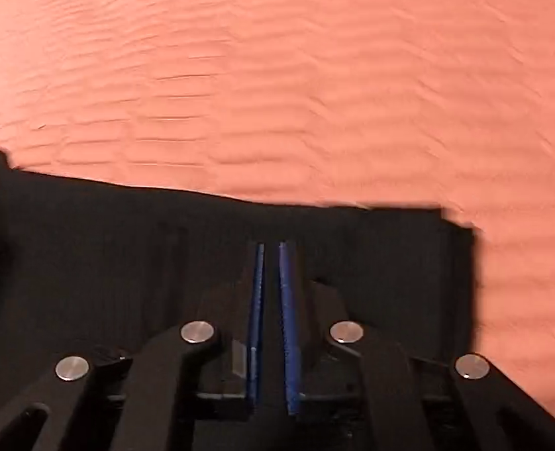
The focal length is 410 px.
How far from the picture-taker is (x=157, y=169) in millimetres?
234

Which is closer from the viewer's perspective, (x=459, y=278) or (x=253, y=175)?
(x=459, y=278)

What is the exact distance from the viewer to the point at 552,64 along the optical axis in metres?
0.190

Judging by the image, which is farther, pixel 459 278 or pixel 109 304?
pixel 109 304

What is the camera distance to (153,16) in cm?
32.0

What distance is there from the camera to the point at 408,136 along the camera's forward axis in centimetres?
19.8

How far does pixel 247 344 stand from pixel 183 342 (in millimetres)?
13

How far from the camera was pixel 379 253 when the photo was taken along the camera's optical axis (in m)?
0.165

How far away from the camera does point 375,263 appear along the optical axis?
0.163 m

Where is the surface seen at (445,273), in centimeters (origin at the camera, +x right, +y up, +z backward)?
(6.5, -2.1, -15.1)

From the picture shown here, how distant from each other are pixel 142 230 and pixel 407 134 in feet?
0.497

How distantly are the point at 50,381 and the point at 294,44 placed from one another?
246mm

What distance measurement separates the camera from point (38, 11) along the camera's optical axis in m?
0.427

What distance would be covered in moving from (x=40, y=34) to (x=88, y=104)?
8.25 inches

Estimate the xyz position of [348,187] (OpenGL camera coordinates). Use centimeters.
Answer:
(3.4, 1.8, -19.5)

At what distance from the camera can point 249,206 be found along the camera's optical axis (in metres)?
0.207

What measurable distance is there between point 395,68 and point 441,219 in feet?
0.346

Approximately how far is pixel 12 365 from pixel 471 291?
0.236 metres

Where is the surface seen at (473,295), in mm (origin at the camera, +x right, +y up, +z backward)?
(79, -31, -152)

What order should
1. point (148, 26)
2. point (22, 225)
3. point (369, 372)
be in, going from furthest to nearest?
point (148, 26)
point (22, 225)
point (369, 372)

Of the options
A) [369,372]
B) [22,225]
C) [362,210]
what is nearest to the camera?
[369,372]

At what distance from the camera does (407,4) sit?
0.793 feet

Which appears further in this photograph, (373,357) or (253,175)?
(253,175)
